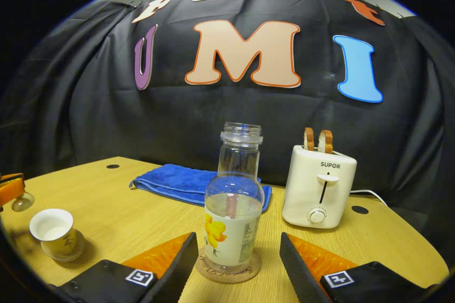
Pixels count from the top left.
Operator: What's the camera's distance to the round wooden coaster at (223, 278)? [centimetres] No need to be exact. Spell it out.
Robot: fourteen centimetres
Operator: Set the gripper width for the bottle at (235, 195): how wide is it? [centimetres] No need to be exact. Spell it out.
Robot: five centimetres
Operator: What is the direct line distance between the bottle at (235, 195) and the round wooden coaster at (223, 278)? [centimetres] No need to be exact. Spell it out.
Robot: eleven centimetres
